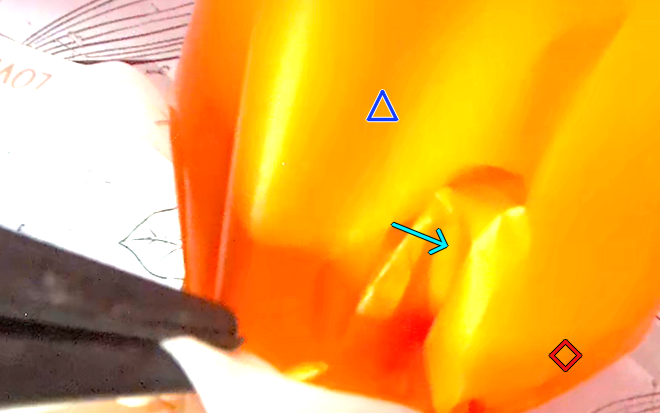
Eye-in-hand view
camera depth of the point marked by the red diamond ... 0.093 m
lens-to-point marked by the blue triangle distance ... 0.093 m
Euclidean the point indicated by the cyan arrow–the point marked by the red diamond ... 0.028 m
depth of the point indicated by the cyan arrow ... 0.092 m
